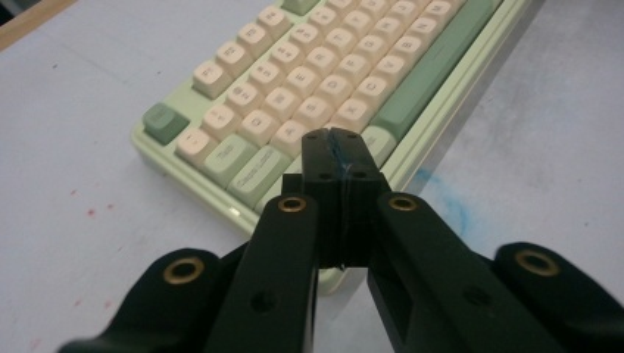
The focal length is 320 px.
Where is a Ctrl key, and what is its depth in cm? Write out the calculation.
Location: (165, 122)
Opposite edges: (150, 135), (175, 110)
Size in pixels = sqrt((175 - 150)**2 + (135 - 110)**2) = 35 px
True size ~ 1.9 cm
Distance = focal length * true size / size in pixels = 320 * 1.9 / 35 = 17.4 cm
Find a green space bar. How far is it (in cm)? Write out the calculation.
Location: (399, 112)
Opposite edges: (426, 55), (449, 73)
Size in pixels = sqrt((449 - 426)**2 + (73 - 55)**2) = 29 px
True size ~ 1.6 cm
Distance = focal length * true size / size in pixels = 320 * 1.6 / 29 = 17.7 cm
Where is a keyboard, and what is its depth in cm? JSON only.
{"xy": [367, 66], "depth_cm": 18.2}
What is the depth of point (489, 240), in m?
0.15
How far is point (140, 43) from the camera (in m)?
0.28
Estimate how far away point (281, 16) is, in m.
0.20
